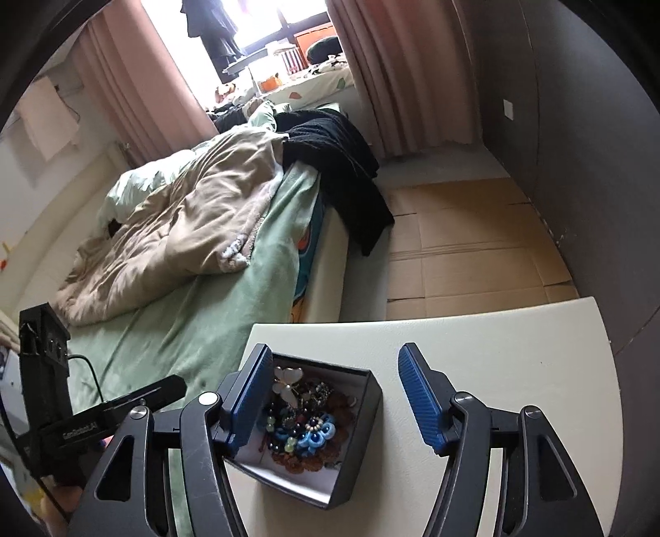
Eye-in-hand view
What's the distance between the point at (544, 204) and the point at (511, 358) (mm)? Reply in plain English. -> Around 933 millimetres.
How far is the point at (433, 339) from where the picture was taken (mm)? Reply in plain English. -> It's about 239 millimetres away.
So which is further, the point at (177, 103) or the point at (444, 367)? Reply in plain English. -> Farther: the point at (177, 103)
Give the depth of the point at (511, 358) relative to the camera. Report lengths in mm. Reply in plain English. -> Close to 192 millimetres.
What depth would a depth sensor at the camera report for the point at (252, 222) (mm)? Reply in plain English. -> Close to 488 millimetres.
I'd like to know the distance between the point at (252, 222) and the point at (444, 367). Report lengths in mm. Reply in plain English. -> I get 433 millimetres.
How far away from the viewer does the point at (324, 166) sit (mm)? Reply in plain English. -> Around 702 millimetres.
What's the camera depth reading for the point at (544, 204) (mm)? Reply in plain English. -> 716 millimetres.
